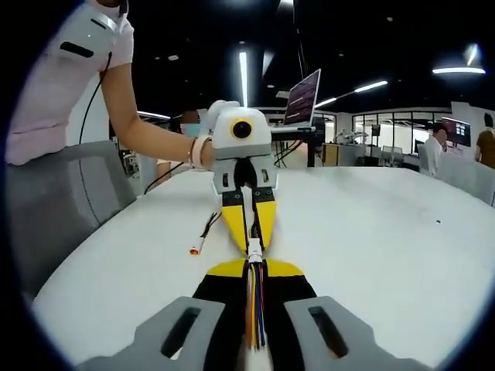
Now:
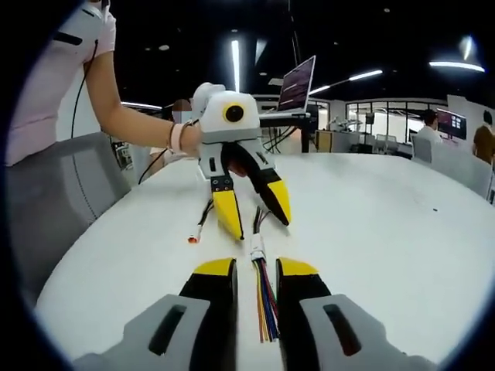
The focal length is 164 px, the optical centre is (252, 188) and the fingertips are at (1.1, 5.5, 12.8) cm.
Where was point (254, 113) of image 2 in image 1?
[263, 129]
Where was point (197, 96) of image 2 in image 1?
[211, 112]
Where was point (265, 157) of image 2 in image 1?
[268, 171]
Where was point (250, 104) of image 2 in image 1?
[258, 120]
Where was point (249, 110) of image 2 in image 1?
[257, 126]
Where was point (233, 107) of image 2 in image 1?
[241, 123]
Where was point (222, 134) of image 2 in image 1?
[231, 150]
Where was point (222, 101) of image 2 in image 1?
[231, 117]
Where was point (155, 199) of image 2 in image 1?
[160, 208]
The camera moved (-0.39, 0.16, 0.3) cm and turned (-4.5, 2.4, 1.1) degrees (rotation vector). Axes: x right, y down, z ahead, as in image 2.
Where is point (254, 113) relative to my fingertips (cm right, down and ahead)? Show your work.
In image 1: (263, 129)
Lens distortion: small
Without the rotation = (263, 129) rotated by (4.5, -2.4, -1.1) degrees = (255, 114)
Parallax in x = 255 - 254 = 1 px, too small to triangulate
Depth by eye ≈ 19.7 cm
Right of the camera ≈ 0.3 cm
Down from the camera ≈ -9.8 cm
From the fingertips = (right, down, depth) - fingertips = (0.3, -9.8, 19.7) - (1.1, 5.5, 12.8) = (-0.8, -15.3, 6.9) cm
If I closed now, would that point be between the fingertips? no
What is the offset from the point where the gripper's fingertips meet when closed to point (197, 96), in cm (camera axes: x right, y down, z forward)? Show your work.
In image 1: (211, 112)
Lens distortion: too large to triangulate
Depth by eye ≈ 18.7 cm
Right of the camera ≈ -7.4 cm
Down from the camera ≈ -12.5 cm
From the fingertips = (right, down, depth) - fingertips = (-7.4, -12.5, 18.7) - (1.1, 5.5, 12.8) = (-8.5, -18.0, 5.9) cm
If I closed now, would that point be between the fingertips? no
